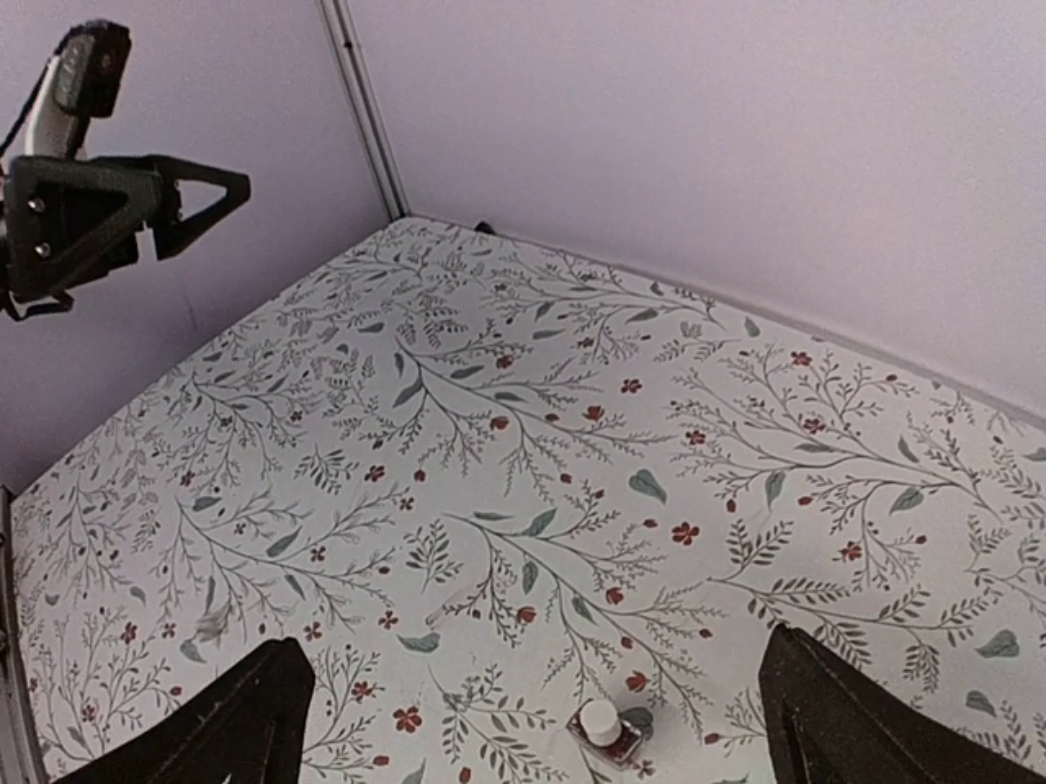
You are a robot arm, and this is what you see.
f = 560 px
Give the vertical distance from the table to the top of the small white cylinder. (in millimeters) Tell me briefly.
Its top is 63 mm up.
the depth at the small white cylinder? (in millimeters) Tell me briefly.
Its depth is about 205 mm.
